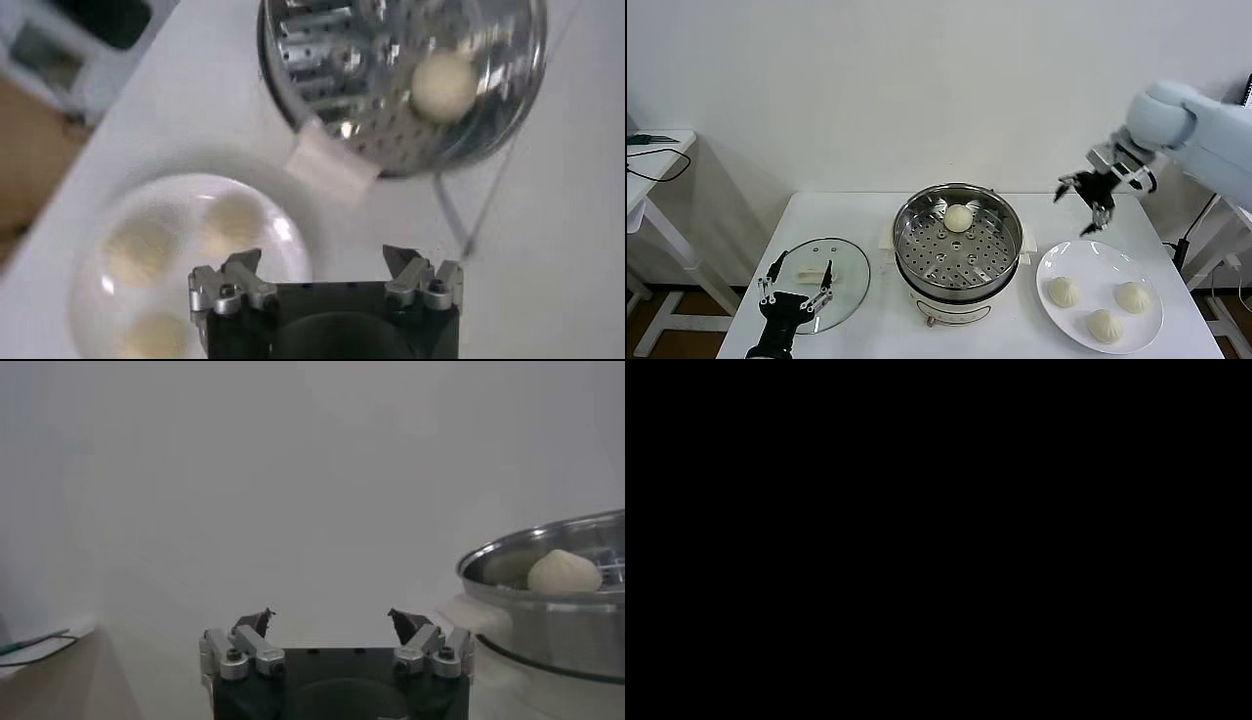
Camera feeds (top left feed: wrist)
I need the actual distance from the steamer at (322, 58) to the baozi at (442, 85), not the on-screen one. (Unit: centimetres) Just the number. Answer: 13.3
Could you estimate how far the surface at (482, 103) is from the camera in centimetres? Just the number. Answer: 37.0
What's the length of the vector from the surface at (200, 244) to the surface at (426, 50) in centimetres? Just the number. Answer: 39.0
What depth does the camera see the surface at (200, 244) at in centimetres? Just the number. Answer: 45.8
camera to the baozi at (442, 85) distance pls
(Unit: centimetres) Just the number. Answer: 34.2
